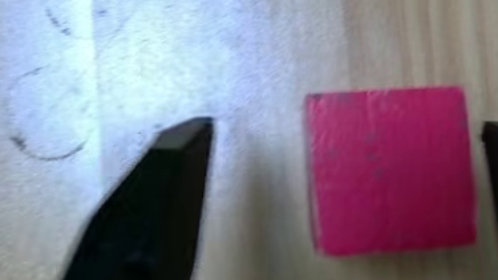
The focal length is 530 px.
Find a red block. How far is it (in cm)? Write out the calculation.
Pixel: (392, 166)
Edge pixels: (386, 91), (396, 251)
Size in pixels = √((396 − 386)² + (251 − 91)²) = 160 px
Real size ≈ 3.8 cm
Depth = focal length × real size ÷ size in pixels = 530 × 3.8 ÷ 160 = 12.6 cm
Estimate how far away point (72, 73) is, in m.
0.17
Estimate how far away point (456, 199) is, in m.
0.12
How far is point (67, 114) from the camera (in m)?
0.16
